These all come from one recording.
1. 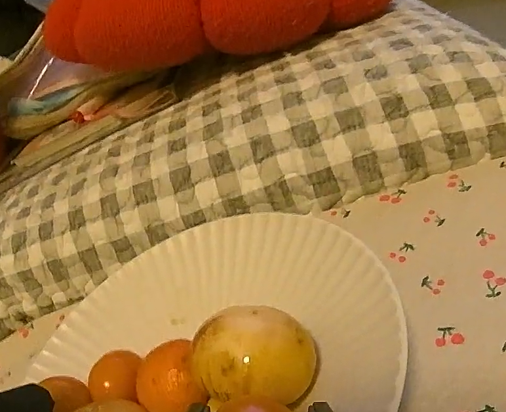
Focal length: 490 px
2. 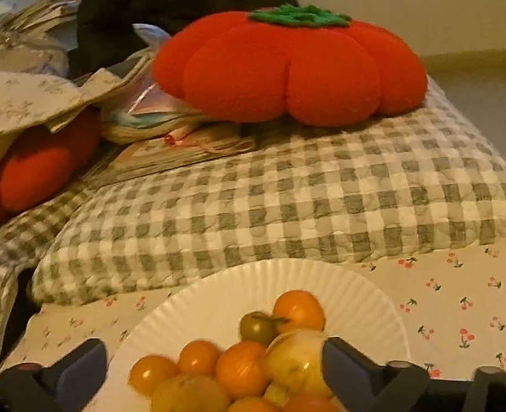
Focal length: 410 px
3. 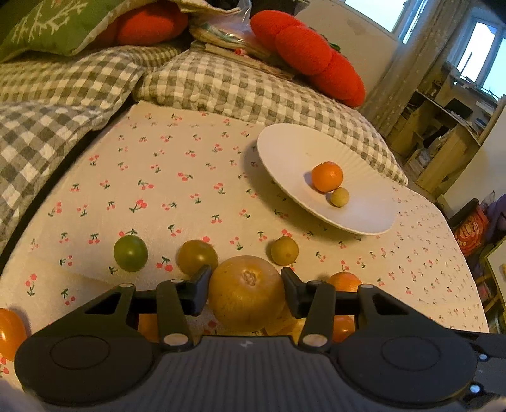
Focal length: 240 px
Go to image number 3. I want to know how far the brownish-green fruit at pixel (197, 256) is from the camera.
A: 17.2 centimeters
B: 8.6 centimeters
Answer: A: 17.2 centimeters
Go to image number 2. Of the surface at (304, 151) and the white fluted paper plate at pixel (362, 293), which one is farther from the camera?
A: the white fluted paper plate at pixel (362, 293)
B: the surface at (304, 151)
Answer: B: the surface at (304, 151)
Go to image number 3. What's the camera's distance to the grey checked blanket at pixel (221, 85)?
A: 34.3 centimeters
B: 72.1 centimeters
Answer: A: 34.3 centimeters
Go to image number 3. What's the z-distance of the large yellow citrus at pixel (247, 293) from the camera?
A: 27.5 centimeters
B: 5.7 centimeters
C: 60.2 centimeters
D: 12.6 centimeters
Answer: D: 12.6 centimeters
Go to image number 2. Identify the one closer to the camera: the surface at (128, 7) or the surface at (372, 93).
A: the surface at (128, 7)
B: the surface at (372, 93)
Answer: B: the surface at (372, 93)
